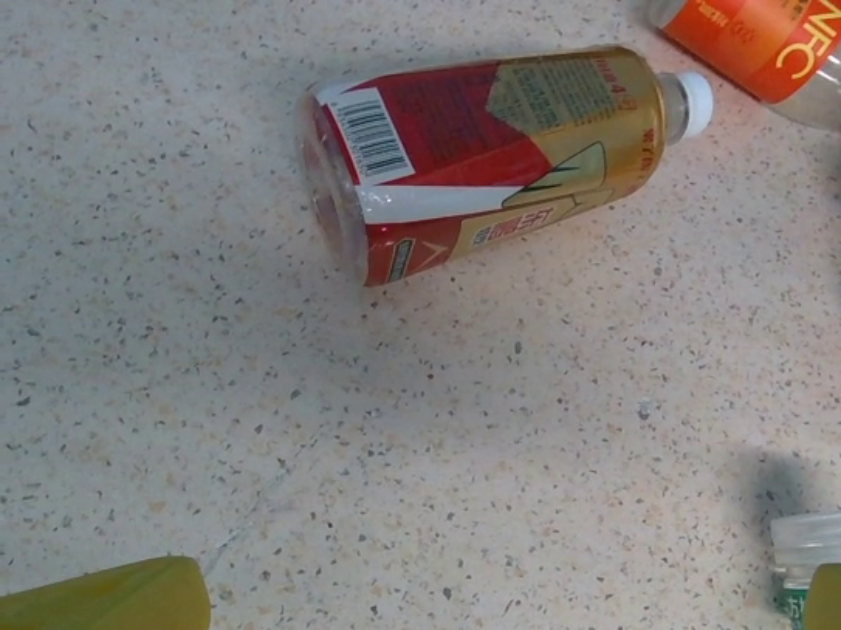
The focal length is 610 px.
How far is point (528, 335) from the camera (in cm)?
26.8
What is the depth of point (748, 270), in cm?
31.1
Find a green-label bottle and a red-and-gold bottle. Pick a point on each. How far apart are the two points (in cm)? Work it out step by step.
Green-label bottle: at (830, 547), depth: about 23.2 cm
Red-and-gold bottle: at (496, 154), depth: about 21.4 cm
Difference across the image: about 19.5 cm
Depth difference = 23.2 - 21.4 = 1.8 cm
Distance = sqrt(difference across the image^2 + depth difference^2) = sqrt(19.5^2 + 1.8^2) = 19.6 cm
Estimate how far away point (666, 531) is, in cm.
26.0
